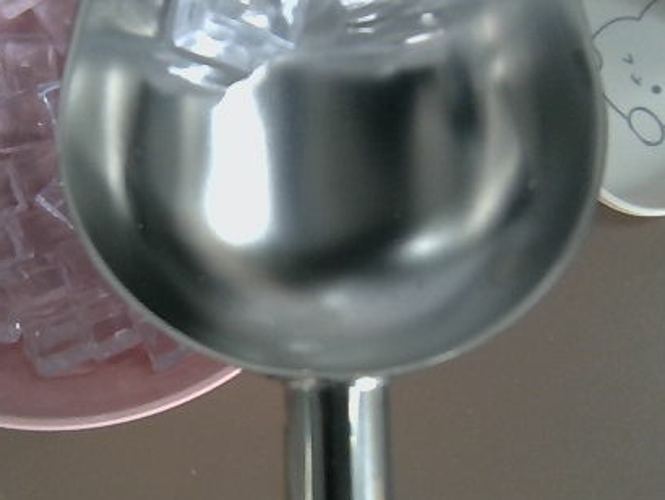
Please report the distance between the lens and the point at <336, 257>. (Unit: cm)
About 15 cm.

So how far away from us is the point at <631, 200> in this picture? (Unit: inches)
About 12 in.

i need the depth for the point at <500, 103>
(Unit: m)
About 0.16 m.

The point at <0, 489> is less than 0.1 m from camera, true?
No.

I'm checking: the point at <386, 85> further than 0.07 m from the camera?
Yes.

